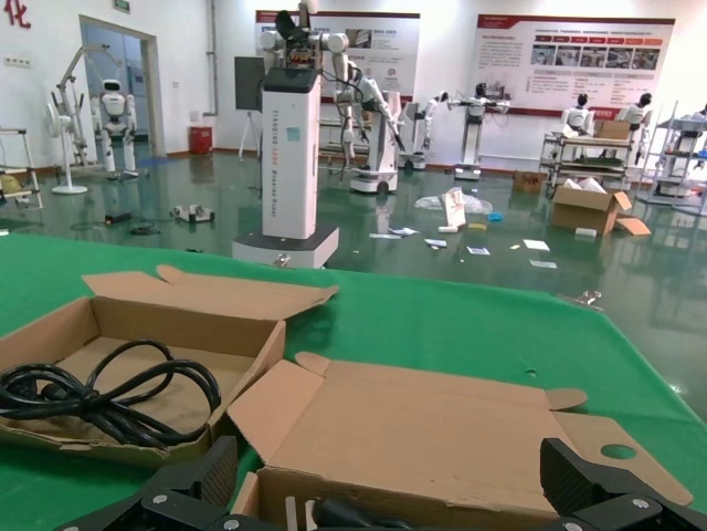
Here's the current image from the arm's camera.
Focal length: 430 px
Operator: Tell me the distance from the viewpoint to pixel 399,249. (in meters) Round it.
Robot: Seen from the camera, pixel 399,249 lies at a depth of 3.6 metres.
Operator: the depth at pixel 688,493 (meters)? Round it.
Robot: The camera is separated from pixel 688,493 by 0.3 metres.
Operator: From where this photo was taken, how far away is pixel 486,278 (meters)? Round it.
Robot: The distance from the camera to pixel 486,278 comes out to 3.1 metres.
Operator: closest to cam between the black plug near 344,514 and pixel 199,328?
Robot: Of the black plug near 344,514 and pixel 199,328, the lower depth value goes to the black plug near 344,514.
Operator: I'd like the distance from the camera to pixel 240,87. (in meters) Round it.
Robot: From the lens, pixel 240,87 is about 6.7 metres away.
Operator: Which is nearest the camera out of pixel 685,22 and pixel 657,276?
Robot: Depth-wise, of pixel 685,22 and pixel 657,276, the nearer is pixel 657,276.
